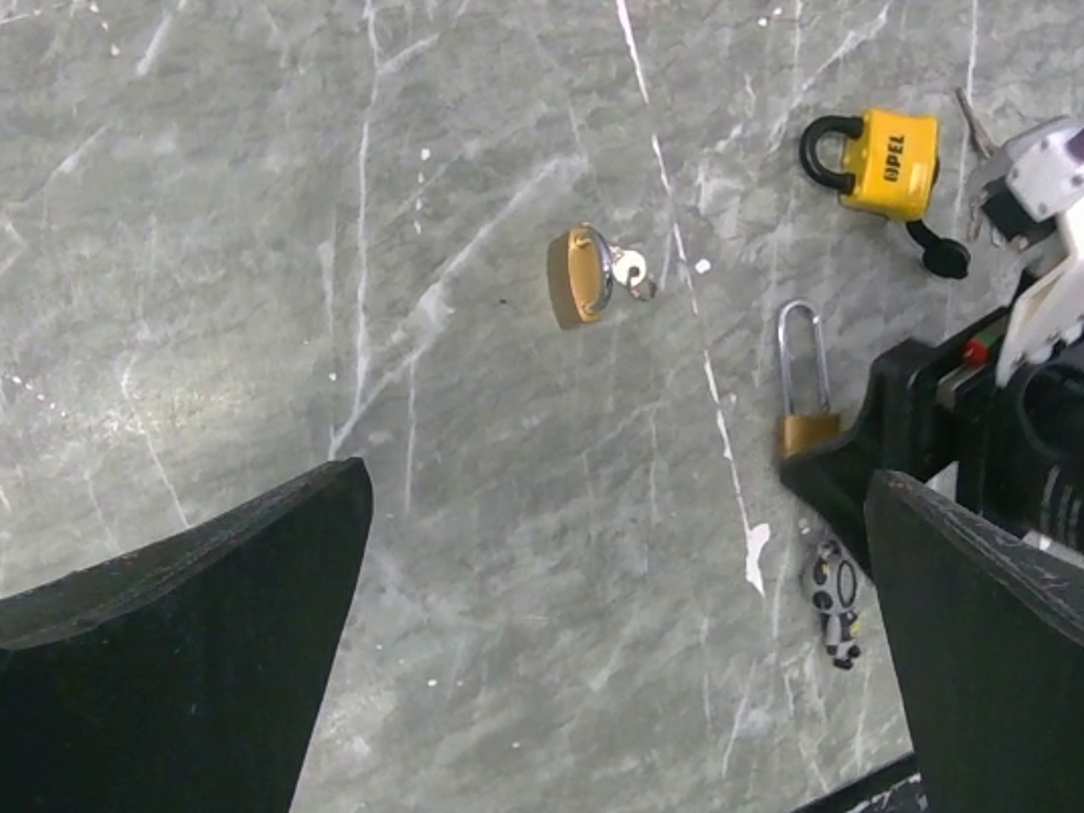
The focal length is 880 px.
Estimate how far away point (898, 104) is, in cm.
43.8
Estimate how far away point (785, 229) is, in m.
0.410
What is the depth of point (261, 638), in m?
0.109
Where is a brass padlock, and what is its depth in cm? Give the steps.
Pixel: (579, 253)
Edge pixels: (579, 227), (579, 326)
Span in pixels = 326 - 227 = 99 px
Physical span ≈ 3.8 cm
Depth = focal length × physical span / span in pixels = 880 × 3.8 / 99 = 33.8 cm
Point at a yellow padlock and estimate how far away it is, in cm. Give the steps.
Pixel: (882, 187)
Edge pixels: (861, 208), (874, 110)
Span in pixels = √((874 - 861)² + (208 - 110)²) = 99 px
Physical span ≈ 4.5 cm
Depth = focal length × physical span / span in pixels = 880 × 4.5 / 99 = 40.0 cm
